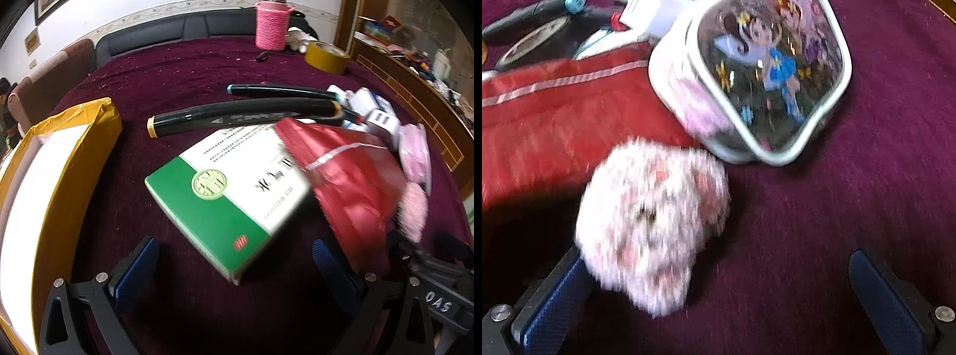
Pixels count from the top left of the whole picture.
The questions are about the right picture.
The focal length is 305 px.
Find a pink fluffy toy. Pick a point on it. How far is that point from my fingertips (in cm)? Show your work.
Where the fingertips would meet: at (725, 243), depth ~ 12.9 cm
Pink fluffy toy: at (654, 224), depth ~ 9.2 cm
Forward = object depth - fingertip depth = 9.2 - 12.9 = -3.7 cm
Right of the fingertips ~ -2.3 cm
Down from the fingertips ~ -1.6 cm
Distance = sqrt(forward**2 + right**2 + down**2) = sqrt((-3.7)**2 + (-2.3)**2 + (-1.6)**2) = 4.6 cm
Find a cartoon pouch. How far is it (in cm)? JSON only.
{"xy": [767, 67], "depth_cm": 11.7}
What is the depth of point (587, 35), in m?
0.16
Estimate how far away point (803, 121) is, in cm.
12.5
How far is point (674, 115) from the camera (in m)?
0.12
